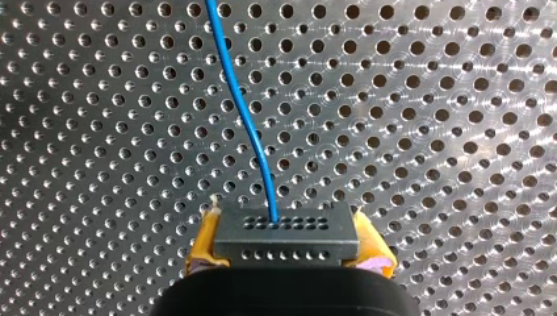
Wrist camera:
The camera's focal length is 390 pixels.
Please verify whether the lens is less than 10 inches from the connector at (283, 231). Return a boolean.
true
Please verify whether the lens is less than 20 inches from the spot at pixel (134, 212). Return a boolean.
true
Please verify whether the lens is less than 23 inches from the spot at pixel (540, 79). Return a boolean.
true
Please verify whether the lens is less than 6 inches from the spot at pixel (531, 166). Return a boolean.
false
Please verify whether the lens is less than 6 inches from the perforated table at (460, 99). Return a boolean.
false
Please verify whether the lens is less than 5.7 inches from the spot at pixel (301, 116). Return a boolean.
false
